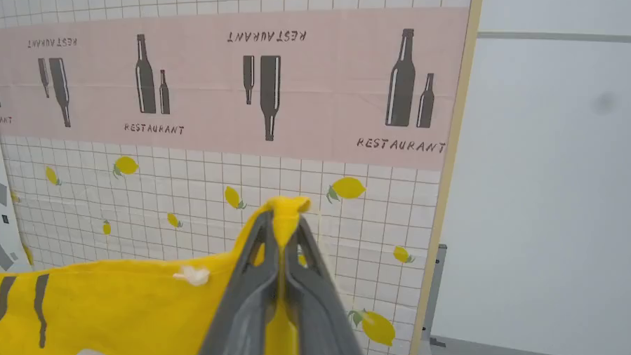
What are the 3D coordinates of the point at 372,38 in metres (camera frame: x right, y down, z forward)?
(0.109, -0.268, 0.702)

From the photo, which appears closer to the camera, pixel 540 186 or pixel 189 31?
pixel 189 31

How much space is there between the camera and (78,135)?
2.896ft

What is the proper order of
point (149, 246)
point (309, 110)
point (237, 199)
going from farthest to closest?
point (149, 246)
point (237, 199)
point (309, 110)

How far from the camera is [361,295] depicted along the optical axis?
843mm

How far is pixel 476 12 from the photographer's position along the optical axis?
0.654 meters

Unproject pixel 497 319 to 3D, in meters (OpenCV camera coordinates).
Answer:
(0.488, 0.386, 0.987)

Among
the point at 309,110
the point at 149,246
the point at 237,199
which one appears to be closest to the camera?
the point at 309,110

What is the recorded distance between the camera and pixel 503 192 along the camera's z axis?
2.954 ft

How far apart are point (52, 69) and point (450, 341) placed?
1.336 meters

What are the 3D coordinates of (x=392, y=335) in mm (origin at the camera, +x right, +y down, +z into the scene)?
(184, 383, 852)

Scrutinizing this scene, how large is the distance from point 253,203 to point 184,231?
224mm

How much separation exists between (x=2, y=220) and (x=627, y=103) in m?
1.754

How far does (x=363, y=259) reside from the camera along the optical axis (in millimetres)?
820

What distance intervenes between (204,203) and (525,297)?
0.863 meters

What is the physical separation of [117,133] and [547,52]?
1.024 meters

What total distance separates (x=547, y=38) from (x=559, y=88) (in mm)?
111

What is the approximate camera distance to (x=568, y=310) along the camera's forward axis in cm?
94.6

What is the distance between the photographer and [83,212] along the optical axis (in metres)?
0.954

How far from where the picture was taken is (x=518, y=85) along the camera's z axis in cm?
83.9

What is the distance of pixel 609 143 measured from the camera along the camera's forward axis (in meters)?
0.833

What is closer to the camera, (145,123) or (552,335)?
(145,123)

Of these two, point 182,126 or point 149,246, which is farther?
point 149,246
